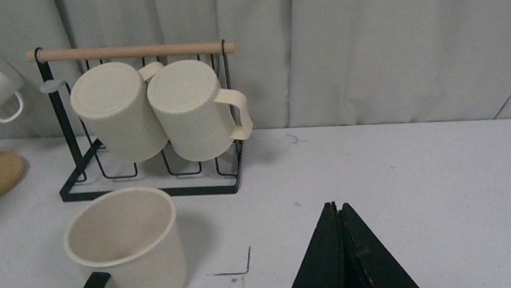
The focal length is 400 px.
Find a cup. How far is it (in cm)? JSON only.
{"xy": [124, 245], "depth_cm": 39.9}
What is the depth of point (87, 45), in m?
0.522
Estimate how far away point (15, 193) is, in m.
0.514
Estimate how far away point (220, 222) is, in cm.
45.9
